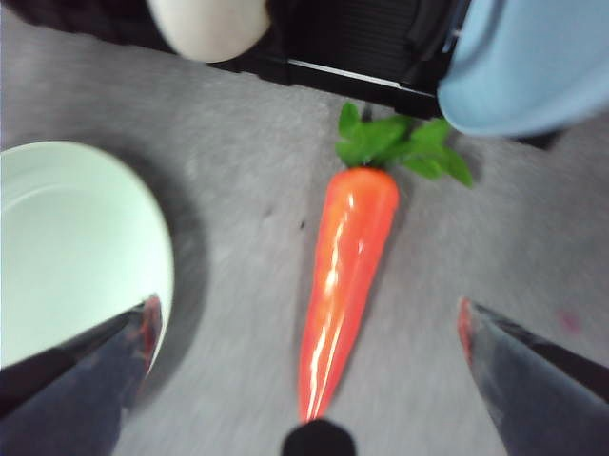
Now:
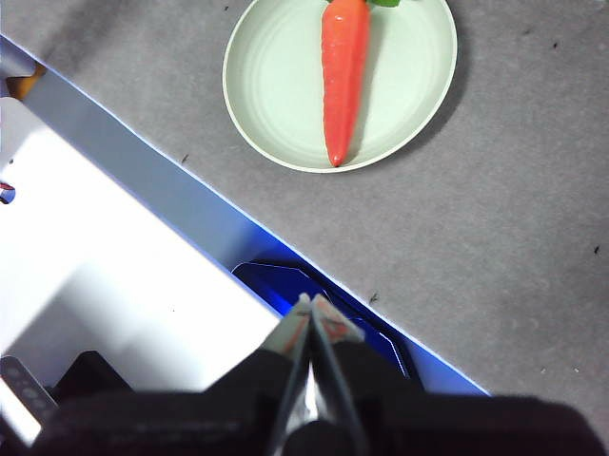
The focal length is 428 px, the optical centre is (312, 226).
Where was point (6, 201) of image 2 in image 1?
out of view
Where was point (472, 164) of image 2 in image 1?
[236, 406]
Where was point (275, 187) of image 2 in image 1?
out of view
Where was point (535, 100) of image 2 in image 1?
[292, 303]
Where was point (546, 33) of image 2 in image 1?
[290, 212]
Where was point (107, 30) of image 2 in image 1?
out of view
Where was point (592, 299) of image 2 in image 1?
out of view
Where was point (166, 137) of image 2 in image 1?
out of view
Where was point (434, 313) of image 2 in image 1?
out of view
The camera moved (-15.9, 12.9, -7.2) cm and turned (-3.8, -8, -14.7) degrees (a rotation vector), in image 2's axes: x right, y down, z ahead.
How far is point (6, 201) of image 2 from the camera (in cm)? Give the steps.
Same point in image 1: out of view, so can't triangulate
Depth ≈ 44.9 cm
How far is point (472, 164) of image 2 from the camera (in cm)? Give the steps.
Same point in image 1: (236, 406)
Lens distortion: small
Without the rotation = (236, 406) rotated by (3.8, 8, 14.7) degrees = (259, 354)
Parallax in x = 259 − 472 = -213 px
Pixels from centre = 259 − 312 = -53 px
Depth = (focal length × move right − pixels from centre × move ahead) / parallax = (428 × (-15.9) − (-53) × (-7.2)) / (-213) = (-6805.2 − 381.6) / (-213) = -7186.8 / (-213) = 33.7 cm
